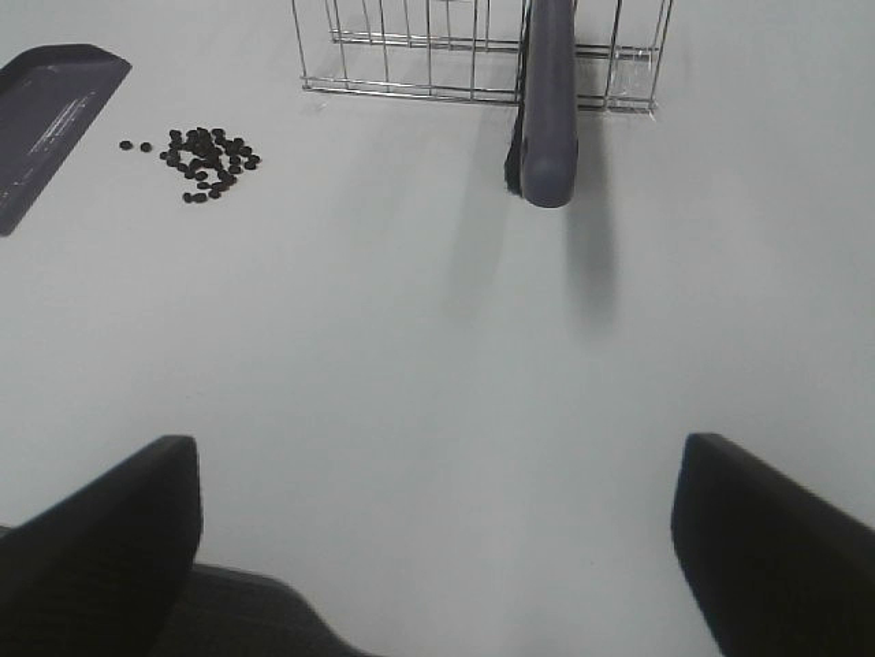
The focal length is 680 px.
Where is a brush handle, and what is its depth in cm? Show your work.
Position in the image: (548, 158)
Edge pixels: (525, 104), (576, 104)
Size in the image = 576 − 525 = 51 px
True size ≈ 2.6 cm
Distance = focal length × true size ÷ size in the image = 680 × 2.6 ÷ 51 = 34.7 cm
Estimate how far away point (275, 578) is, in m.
0.335
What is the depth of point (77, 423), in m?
0.393
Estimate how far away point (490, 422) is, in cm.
38.3
